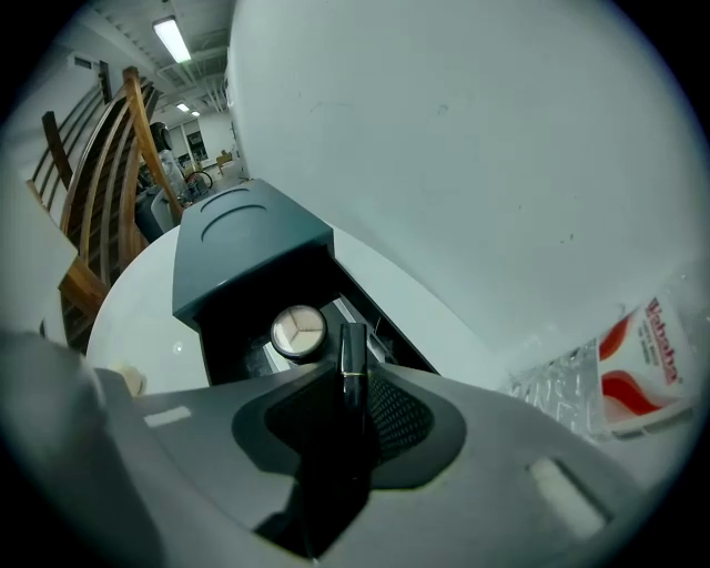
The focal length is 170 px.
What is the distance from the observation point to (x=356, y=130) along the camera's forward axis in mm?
162

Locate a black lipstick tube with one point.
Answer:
(352,355)

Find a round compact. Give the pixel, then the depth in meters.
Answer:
[297, 330], 0.135 meters

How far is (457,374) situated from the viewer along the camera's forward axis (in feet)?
0.434

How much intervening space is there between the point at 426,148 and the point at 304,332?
0.186 m

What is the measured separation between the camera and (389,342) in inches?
4.88

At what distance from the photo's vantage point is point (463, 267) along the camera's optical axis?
0.135 meters

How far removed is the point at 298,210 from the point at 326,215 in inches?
6.21

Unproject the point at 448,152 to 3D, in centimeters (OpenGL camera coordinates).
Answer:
(7.4, 9.9, -9.9)

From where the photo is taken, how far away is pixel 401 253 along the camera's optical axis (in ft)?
0.659

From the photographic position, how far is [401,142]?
12.7 centimetres

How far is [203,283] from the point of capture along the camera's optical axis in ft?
0.352

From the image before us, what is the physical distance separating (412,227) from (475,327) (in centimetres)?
12.4

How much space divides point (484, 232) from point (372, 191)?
5.44 inches

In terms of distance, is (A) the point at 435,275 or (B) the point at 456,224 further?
(A) the point at 435,275

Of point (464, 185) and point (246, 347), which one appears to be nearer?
point (464, 185)

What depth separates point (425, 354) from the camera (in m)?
0.147

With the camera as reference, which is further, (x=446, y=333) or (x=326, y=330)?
(x=446, y=333)

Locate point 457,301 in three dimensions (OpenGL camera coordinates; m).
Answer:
(0.108, -0.020, -0.155)
